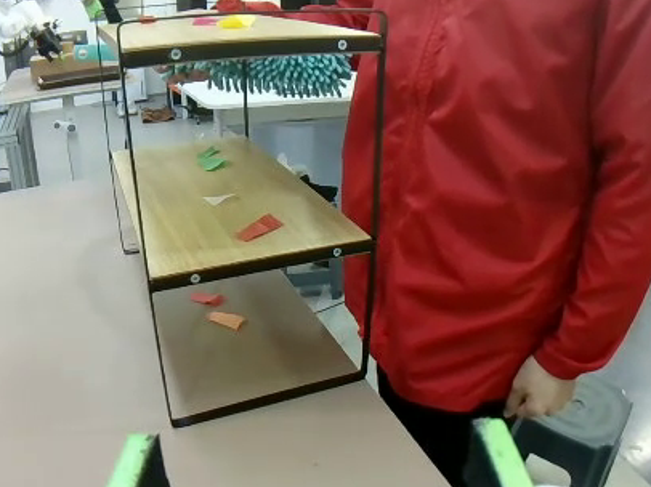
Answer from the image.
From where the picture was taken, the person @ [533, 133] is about 51.5 cm away.
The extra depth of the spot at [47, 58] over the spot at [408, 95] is 175.9 cm.
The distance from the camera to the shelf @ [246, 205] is 59.4 cm.
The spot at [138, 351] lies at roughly 62.4 cm from the camera.
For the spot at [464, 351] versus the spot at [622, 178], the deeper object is the spot at [464, 351].
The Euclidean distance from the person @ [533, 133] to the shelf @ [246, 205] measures 29.5 cm.
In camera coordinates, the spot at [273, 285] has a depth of 77.1 cm.
